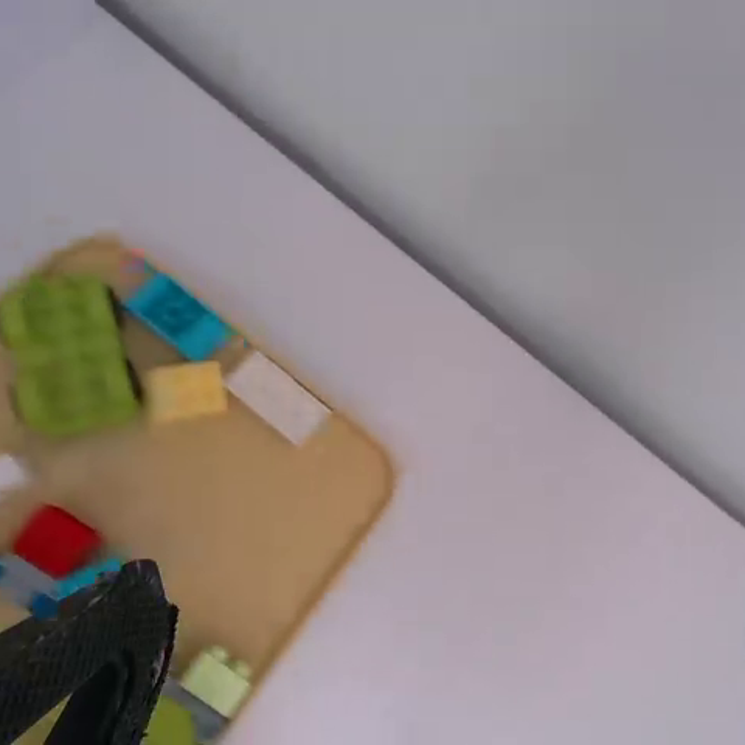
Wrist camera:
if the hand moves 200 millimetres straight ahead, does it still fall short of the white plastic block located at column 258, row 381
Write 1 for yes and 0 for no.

1

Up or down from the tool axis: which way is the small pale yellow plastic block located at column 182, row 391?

Down

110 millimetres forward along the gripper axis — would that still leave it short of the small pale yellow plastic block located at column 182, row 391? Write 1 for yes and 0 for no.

1

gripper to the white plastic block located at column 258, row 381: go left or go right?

Left

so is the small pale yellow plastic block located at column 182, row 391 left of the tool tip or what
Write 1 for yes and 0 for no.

1

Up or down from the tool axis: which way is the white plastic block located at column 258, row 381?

Down

